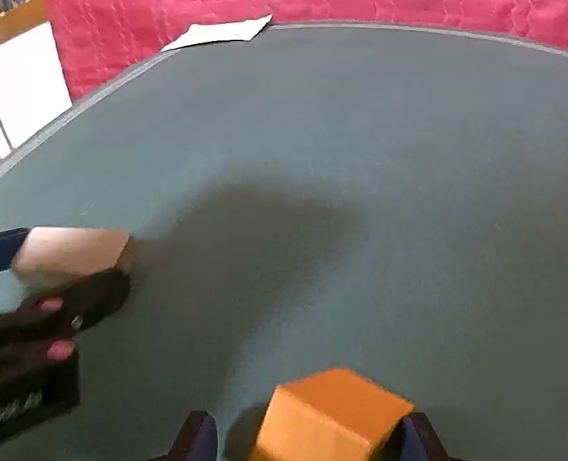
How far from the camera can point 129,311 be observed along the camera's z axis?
17.3 cm

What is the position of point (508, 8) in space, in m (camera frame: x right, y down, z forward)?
(0.306, -0.335, 0.482)

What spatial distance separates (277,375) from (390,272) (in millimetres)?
64

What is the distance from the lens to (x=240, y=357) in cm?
14.6

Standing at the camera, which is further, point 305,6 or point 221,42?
point 305,6

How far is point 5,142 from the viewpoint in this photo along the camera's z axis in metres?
1.692

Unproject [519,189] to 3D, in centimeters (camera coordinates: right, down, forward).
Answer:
(12.7, -2.7, 20.5)

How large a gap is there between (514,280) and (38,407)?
0.575 ft

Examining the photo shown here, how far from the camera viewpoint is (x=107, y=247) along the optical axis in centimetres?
17.5

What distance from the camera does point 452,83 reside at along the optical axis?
33.2cm

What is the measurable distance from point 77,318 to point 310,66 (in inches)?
13.57

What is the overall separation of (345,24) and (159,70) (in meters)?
0.260

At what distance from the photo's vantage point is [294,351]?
0.475 ft

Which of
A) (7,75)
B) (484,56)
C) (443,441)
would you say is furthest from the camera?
(7,75)

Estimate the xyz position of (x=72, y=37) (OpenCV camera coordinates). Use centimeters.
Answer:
(-47.6, -46.2, 80.6)

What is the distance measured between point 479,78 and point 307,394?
34.8cm

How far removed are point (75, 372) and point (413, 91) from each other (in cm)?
31.3

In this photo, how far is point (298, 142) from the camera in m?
0.269

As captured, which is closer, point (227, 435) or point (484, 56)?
point (227, 435)

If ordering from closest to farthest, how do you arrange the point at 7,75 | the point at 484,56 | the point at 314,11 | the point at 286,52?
the point at 484,56 < the point at 286,52 < the point at 314,11 < the point at 7,75

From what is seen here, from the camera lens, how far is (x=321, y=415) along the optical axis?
95 millimetres

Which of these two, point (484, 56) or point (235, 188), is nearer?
point (235, 188)

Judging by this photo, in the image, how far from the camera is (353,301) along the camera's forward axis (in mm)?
159
